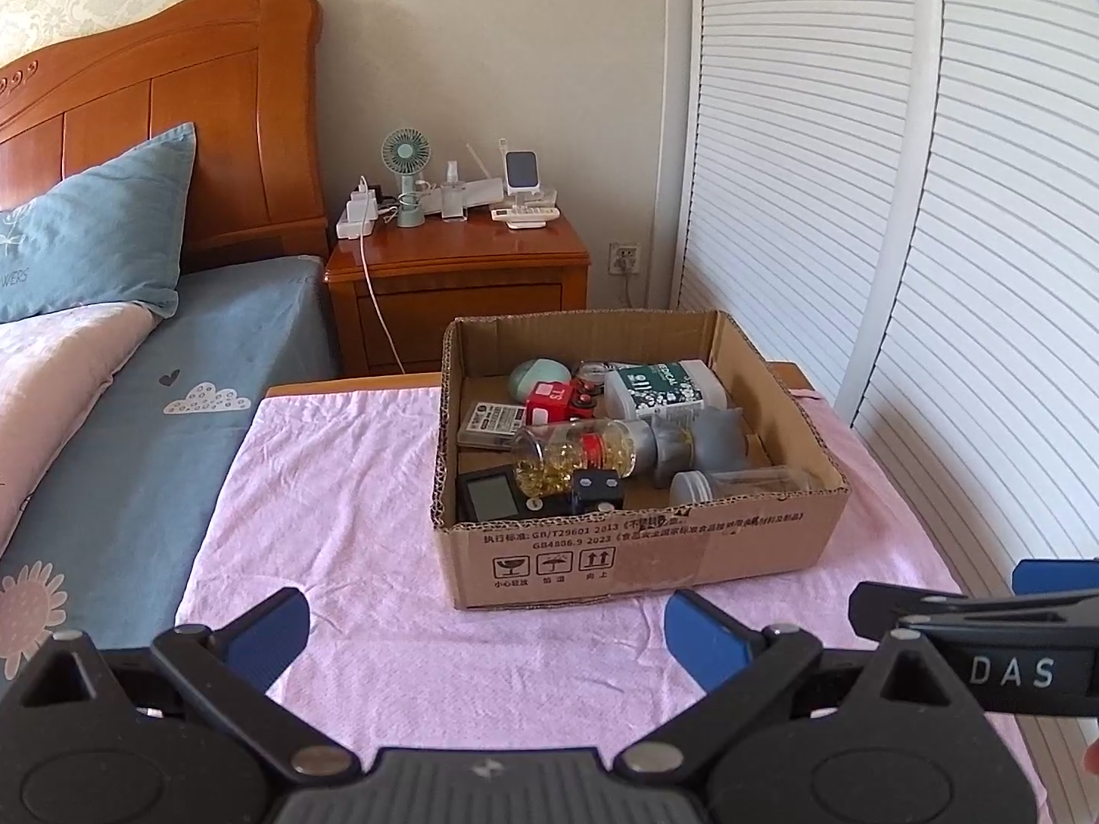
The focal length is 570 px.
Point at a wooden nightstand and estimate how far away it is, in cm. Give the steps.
Position in the image: (456, 278)
Edge pixels: (331, 312), (589, 266)
Span in pixels = sqrt((589 - 331)^2 + (312 - 266)^2) = 262 px
Actual span: about 47.5 cm
Depth = focal length * actual span / span in pixels = 570 * 47.5 / 262 = 103.3 cm
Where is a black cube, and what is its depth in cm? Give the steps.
Position in the image: (596, 490)
Edge pixels: (570, 494), (622, 485)
Span in pixels = sqrt((622 - 570)^2 + (494 - 485)^2) = 53 px
Actual span: about 3.2 cm
Depth = focal length * actual span / span in pixels = 570 * 3.2 / 53 = 34.4 cm
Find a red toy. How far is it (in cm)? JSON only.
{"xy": [558, 403], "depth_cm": 39.4}
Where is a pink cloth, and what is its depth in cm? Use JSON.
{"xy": [343, 498], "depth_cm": 41.8}
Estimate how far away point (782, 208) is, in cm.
82.1
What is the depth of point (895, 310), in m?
0.554
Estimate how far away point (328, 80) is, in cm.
99.8
